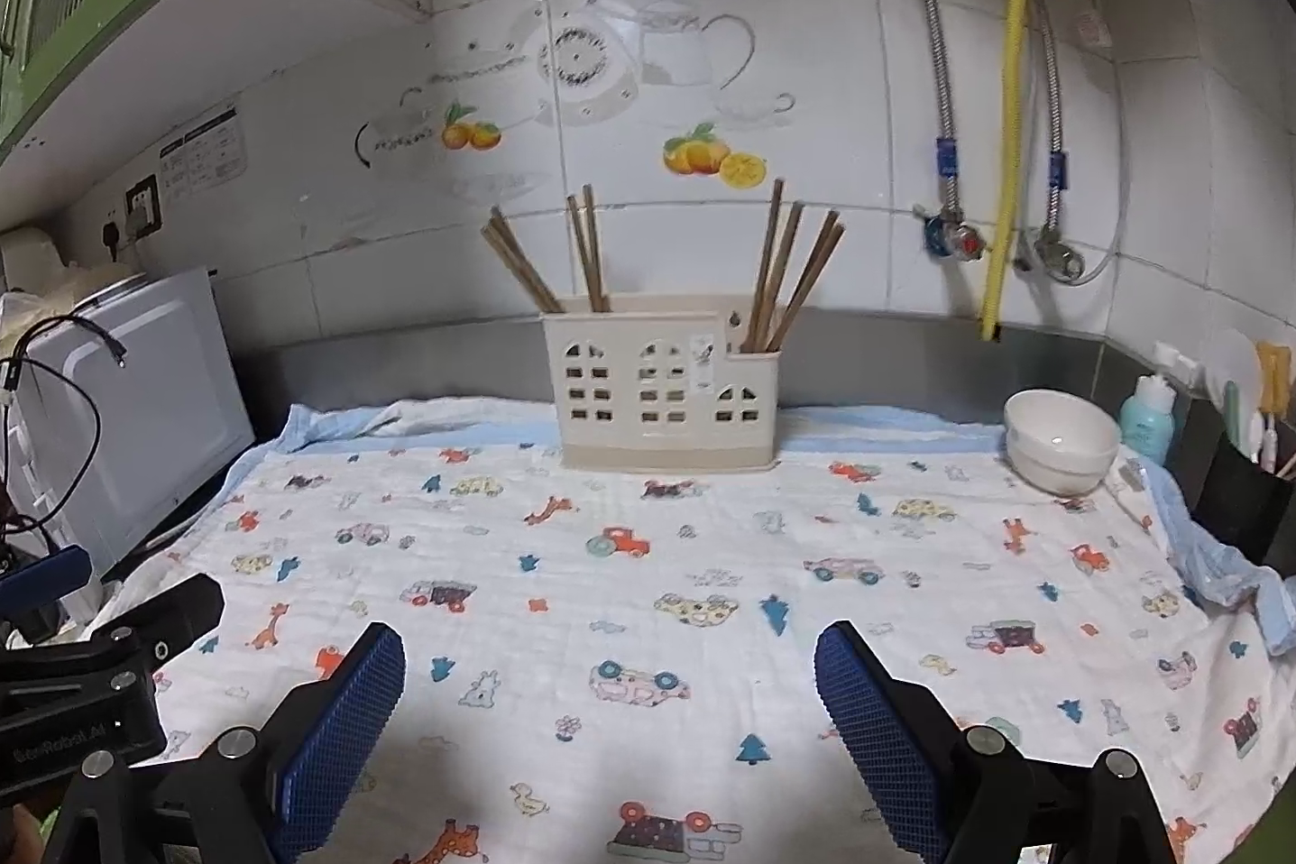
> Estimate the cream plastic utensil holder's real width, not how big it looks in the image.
around 18.8 centimetres
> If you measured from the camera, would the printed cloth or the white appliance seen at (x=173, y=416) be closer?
the printed cloth
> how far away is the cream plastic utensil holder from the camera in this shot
around 44.8 centimetres
